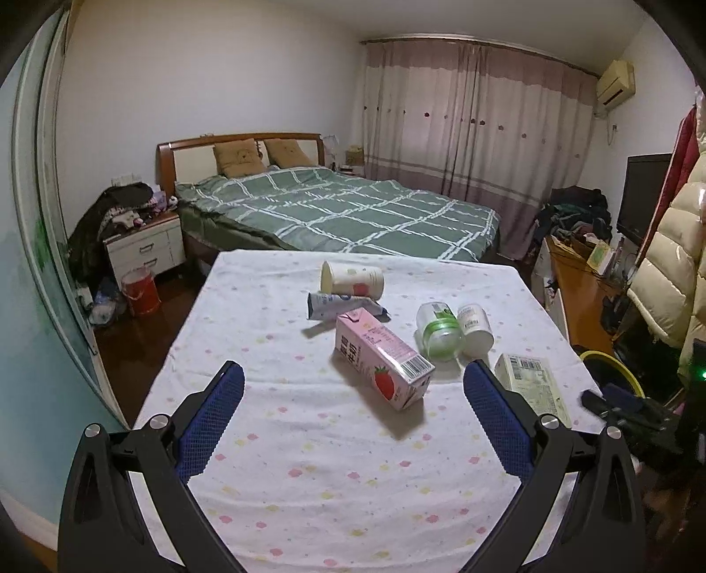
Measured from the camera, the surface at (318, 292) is 44 centimeters away.
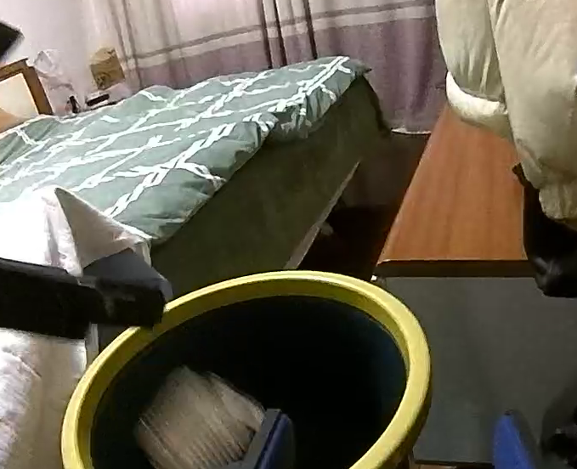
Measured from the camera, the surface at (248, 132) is 131 centimeters away.
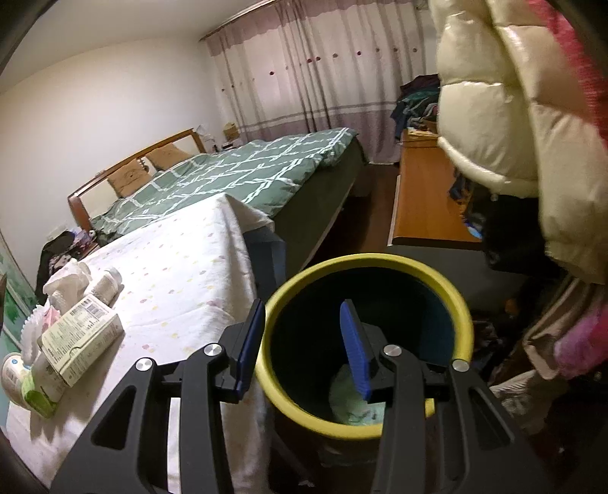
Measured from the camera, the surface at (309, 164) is 115 centimeters away.
